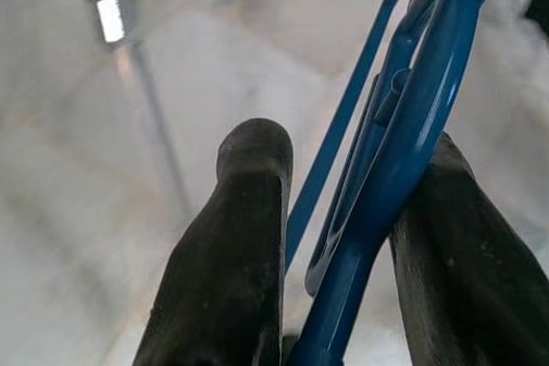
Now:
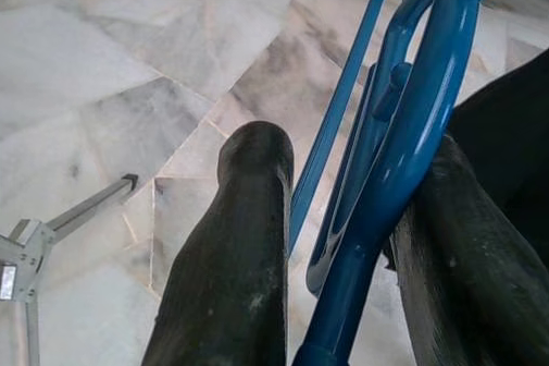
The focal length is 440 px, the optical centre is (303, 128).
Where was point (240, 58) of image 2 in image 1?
out of view
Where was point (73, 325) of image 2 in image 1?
[174, 69]
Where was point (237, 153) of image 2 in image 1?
on the gripper
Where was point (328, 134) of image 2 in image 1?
moved
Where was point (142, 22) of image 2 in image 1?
out of view
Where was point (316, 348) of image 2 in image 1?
on the gripper
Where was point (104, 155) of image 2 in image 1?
out of view
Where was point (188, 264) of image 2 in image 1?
on the gripper
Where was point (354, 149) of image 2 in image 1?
on the gripper
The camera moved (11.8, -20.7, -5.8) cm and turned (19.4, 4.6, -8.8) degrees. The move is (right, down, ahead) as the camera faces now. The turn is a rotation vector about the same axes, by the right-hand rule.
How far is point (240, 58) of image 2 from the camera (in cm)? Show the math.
Same point in image 1: out of view, so can't triangulate
Depth ≈ 99.3 cm
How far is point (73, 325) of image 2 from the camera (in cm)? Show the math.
Same point in image 1: (174, 69)
Lens distortion: small
With the camera's turn undone = (174, 69) rotated by (-19.4, -4.6, 8.8) degrees = (133, 197)
Parallax in y = 197 − 325 = -128 px
Pixels from centre = 197 − 128 = 69 px
Depth = (focal length × move down − pixels from centre × move ahead) ÷ parallax = (440 × (-20.7) − 69 × (-5.8)) ÷ (-128) = (-9108 − (-400.2)) ÷ (-128) = -8707.8 ÷ (-128) = 68.0 cm
